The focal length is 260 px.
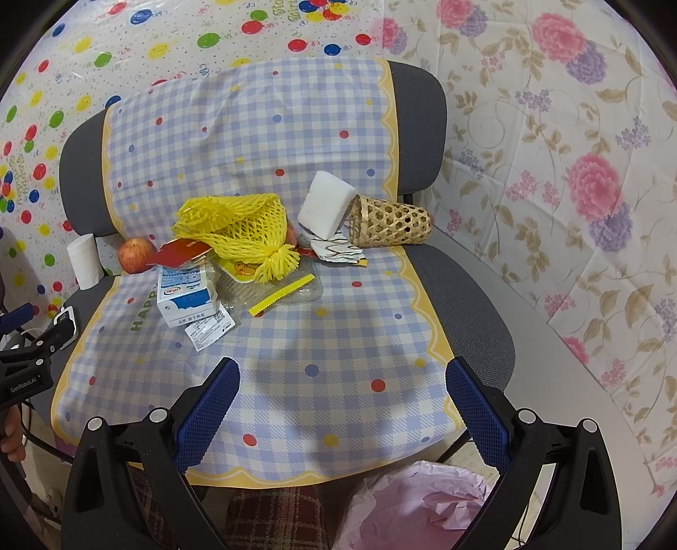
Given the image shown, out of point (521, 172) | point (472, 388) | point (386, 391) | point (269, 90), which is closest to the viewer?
point (472, 388)

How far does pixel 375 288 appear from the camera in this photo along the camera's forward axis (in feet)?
1.25

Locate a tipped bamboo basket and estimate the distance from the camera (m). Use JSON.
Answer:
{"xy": [389, 220], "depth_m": 0.418}

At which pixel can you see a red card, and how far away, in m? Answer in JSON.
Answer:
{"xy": [180, 252], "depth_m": 0.300}

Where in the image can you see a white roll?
[85, 261]

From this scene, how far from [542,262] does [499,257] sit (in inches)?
4.29

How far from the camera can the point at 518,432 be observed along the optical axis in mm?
58

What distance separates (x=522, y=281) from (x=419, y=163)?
312mm

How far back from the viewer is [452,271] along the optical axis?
0.41 meters

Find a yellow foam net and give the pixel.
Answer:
(237, 229)

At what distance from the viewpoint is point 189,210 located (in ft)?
0.84

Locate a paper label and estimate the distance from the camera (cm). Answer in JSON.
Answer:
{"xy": [210, 329], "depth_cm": 28.7}

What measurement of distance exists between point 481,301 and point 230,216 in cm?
36.9

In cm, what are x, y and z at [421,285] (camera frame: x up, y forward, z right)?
(0.5, 38.2, 12.1)

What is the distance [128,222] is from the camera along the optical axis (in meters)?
0.39

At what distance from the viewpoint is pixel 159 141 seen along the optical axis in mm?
314

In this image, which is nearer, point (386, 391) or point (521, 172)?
point (386, 391)

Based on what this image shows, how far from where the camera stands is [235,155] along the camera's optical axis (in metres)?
0.38

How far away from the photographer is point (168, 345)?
26.9cm

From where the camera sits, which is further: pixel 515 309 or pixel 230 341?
pixel 515 309

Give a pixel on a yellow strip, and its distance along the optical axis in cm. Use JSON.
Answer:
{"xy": [281, 294], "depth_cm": 32.2}

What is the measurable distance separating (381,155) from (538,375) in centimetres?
56.5

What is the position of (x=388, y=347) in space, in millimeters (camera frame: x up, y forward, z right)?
(-69, 301, 56)
